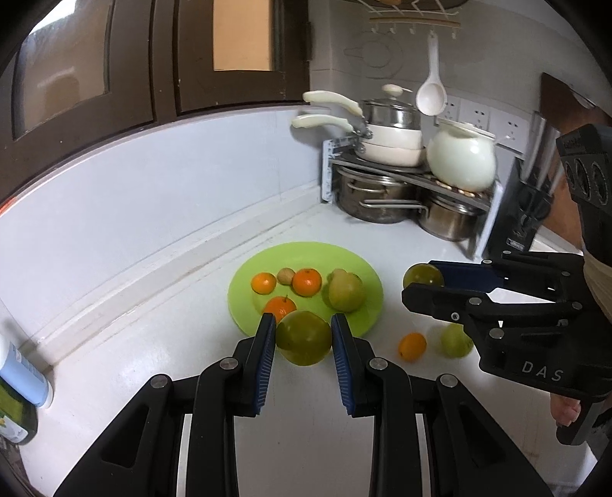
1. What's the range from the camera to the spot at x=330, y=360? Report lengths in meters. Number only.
0.254
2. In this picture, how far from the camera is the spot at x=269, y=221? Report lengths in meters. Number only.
0.495
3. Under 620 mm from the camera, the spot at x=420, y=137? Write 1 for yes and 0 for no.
1
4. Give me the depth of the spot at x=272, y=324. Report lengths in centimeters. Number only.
10.8
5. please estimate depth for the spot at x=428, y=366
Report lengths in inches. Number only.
9.2
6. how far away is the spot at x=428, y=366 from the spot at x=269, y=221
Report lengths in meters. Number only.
0.401
